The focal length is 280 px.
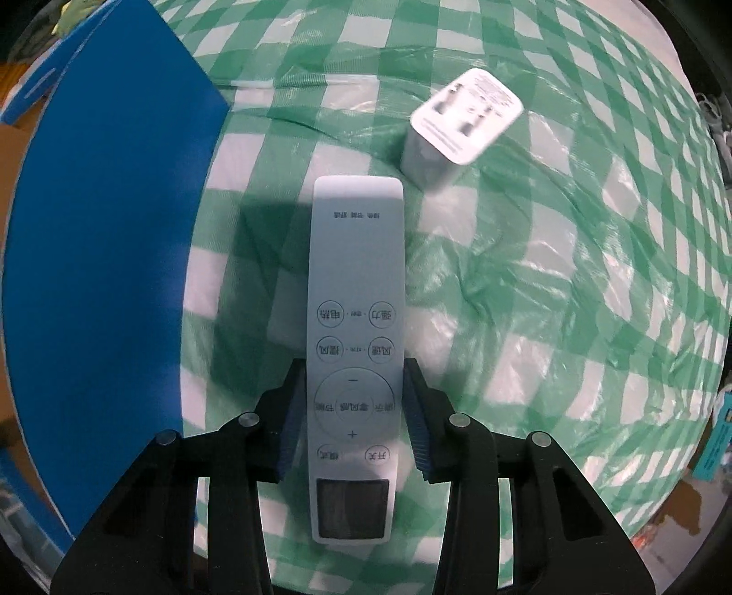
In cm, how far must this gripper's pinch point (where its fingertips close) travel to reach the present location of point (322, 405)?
2.6

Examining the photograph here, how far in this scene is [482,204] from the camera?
0.112 m

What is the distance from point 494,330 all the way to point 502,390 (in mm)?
29

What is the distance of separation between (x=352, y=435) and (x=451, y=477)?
0.053 m

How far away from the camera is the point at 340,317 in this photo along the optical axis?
0.358 feet

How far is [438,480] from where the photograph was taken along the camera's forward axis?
0.062 metres

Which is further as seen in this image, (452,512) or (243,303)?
(243,303)

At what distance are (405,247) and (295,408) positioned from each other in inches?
2.99

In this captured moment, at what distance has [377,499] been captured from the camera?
100 mm

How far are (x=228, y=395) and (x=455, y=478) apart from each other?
0.358ft

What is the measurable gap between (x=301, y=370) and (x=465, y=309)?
7.2 cm

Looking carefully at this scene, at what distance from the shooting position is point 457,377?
114 mm

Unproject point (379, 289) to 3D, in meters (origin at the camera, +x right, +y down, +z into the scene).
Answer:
(0.010, -0.003, 0.108)

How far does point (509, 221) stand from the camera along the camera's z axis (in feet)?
0.363

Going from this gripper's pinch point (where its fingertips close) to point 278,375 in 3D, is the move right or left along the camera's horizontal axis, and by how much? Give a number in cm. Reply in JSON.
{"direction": "left", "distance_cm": 3.5}

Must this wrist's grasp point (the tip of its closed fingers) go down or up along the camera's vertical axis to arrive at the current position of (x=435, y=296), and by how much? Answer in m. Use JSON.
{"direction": "up", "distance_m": 0.037}

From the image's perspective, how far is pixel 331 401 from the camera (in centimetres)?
10.8

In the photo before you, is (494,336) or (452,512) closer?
(452,512)

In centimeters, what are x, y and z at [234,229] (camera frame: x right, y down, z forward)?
(-5.6, -3.2, 12.1)

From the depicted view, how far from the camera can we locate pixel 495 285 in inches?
4.41

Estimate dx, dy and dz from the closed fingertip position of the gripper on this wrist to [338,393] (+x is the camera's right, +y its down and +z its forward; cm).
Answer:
(-0.7, 0.2, -2.1)

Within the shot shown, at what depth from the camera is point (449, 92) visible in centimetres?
8.1

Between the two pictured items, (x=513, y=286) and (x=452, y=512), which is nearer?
(x=452, y=512)

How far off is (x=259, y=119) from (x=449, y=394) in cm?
16.2

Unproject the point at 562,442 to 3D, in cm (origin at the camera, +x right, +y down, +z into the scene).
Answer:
(11.4, 7.9, 10.8)
